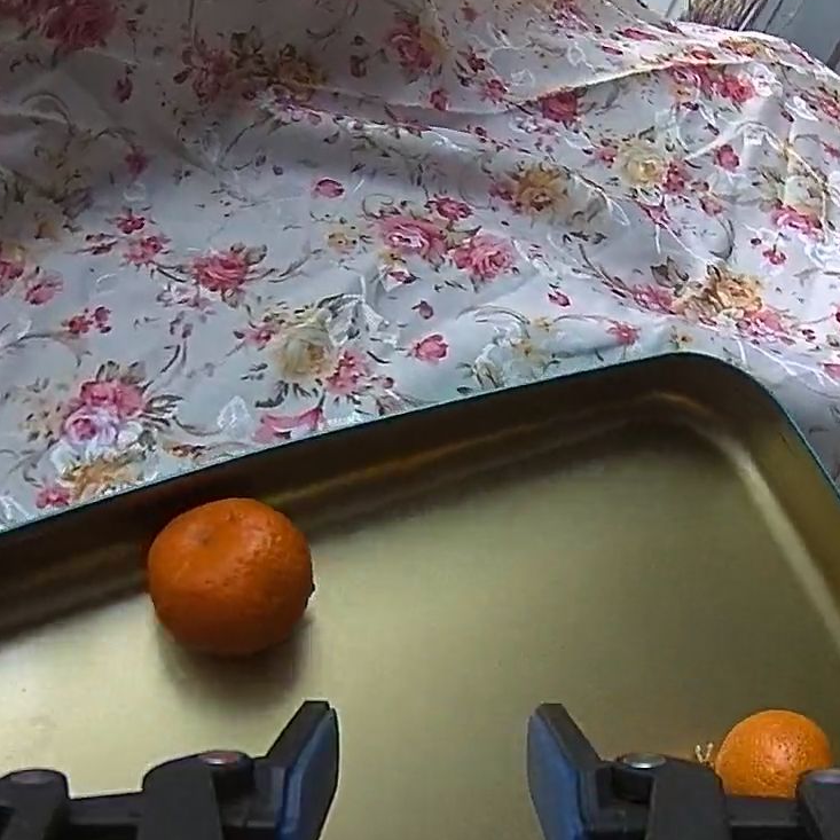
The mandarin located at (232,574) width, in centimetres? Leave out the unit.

4

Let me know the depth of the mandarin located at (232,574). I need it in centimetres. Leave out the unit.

20

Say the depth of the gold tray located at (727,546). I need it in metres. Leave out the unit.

0.28

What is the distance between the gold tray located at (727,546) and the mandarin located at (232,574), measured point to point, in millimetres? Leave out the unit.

170

